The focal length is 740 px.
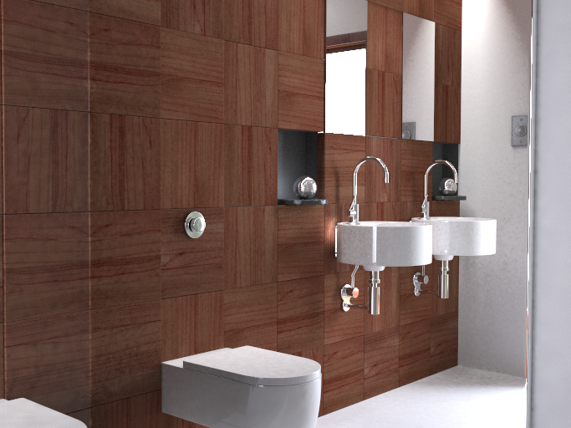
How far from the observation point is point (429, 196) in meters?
1.56

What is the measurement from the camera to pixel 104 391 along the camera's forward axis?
91.9 inches

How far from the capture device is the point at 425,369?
5.19 ft

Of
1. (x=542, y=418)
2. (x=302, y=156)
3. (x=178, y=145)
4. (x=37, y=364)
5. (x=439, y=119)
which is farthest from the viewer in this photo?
(x=37, y=364)

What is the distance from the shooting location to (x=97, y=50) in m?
2.31

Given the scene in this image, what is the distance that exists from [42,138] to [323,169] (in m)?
0.96

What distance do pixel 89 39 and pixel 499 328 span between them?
1.56 meters

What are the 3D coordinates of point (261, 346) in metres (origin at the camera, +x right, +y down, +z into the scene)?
(-0.06, 0.34, 1.89)

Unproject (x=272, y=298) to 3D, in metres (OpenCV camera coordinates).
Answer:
(-0.03, 0.21, 1.86)

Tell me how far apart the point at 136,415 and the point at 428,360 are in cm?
104

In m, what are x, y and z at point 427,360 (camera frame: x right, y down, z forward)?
(0.30, 0.31, 1.58)

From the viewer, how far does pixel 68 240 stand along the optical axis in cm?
230

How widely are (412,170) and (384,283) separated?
10.1 inches

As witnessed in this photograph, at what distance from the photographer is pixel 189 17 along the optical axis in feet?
6.64

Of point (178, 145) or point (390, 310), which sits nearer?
point (390, 310)

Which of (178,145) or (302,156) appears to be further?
(178,145)

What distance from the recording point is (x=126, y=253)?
88.0 inches

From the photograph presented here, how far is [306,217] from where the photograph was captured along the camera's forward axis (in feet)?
5.83

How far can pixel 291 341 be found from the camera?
182 cm

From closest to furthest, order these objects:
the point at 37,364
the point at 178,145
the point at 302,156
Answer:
1. the point at 302,156
2. the point at 178,145
3. the point at 37,364

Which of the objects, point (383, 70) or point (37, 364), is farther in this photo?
point (37, 364)

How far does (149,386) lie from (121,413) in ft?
0.57

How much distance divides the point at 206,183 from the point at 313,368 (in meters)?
0.58
